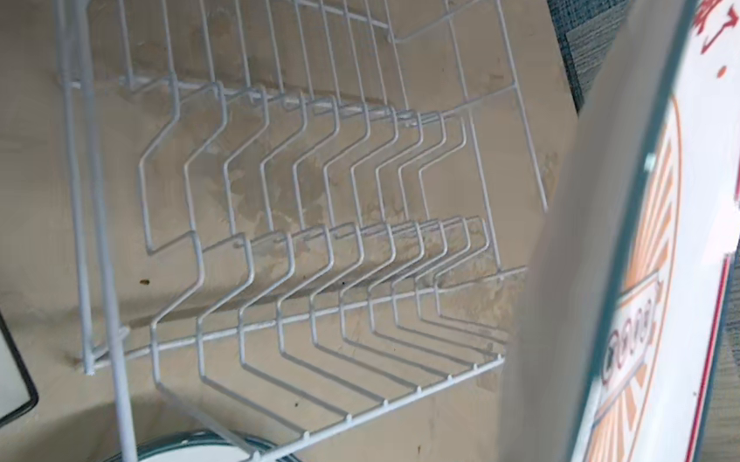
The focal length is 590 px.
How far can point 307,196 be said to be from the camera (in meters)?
0.468

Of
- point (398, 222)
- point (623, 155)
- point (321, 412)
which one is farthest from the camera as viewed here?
point (398, 222)

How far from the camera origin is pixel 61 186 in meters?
0.369

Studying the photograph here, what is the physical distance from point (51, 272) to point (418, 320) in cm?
26.3

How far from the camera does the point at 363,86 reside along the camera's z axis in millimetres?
524

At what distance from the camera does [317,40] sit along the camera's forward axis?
1.661 ft

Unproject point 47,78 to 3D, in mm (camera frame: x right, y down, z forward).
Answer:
(-177, -84, 376)

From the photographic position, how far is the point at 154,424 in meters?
0.372

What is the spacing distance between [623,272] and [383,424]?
421 mm

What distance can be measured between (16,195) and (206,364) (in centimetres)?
13.4

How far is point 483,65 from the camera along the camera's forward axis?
0.661 m

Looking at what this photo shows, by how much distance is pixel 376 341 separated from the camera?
47.9 centimetres

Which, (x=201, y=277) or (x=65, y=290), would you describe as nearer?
(x=65, y=290)

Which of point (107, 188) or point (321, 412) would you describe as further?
point (321, 412)

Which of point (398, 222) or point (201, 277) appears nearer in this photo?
point (201, 277)

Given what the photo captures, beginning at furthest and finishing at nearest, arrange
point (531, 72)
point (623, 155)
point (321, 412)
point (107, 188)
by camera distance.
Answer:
point (531, 72), point (321, 412), point (107, 188), point (623, 155)

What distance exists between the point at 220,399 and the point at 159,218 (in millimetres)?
111

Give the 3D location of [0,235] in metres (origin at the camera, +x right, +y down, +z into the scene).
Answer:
(-0.182, 0.000, 0.347)

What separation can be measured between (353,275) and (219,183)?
0.389 ft

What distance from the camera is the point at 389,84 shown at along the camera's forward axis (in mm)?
551

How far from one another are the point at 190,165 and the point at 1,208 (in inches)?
4.01

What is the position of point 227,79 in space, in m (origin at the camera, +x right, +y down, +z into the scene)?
(-0.097, -0.104, 0.447)

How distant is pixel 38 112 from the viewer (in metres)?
0.369
